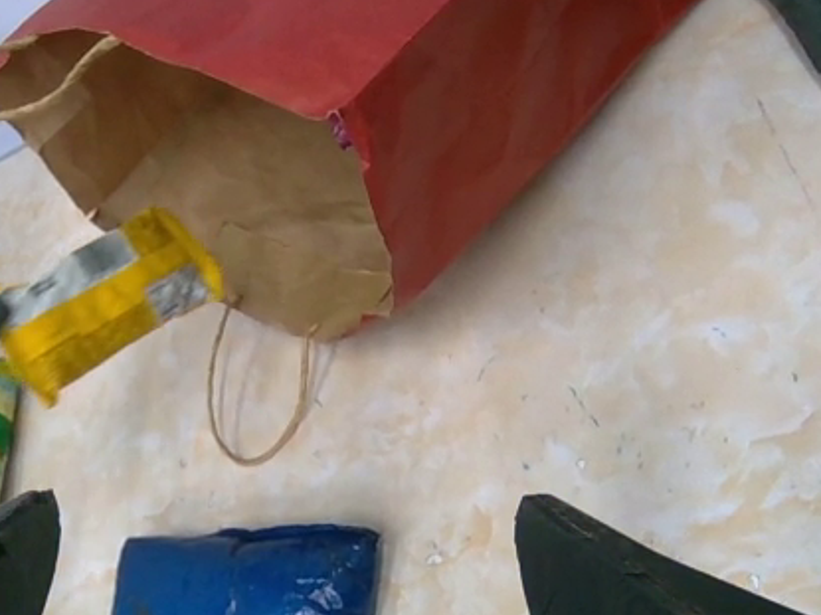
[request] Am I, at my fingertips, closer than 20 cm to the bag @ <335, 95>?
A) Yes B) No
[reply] A
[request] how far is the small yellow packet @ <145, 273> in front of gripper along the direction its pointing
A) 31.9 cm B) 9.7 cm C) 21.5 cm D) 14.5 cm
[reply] C
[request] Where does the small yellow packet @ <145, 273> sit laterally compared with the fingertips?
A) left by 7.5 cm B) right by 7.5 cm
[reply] A
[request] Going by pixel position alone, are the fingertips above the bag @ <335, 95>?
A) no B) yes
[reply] A
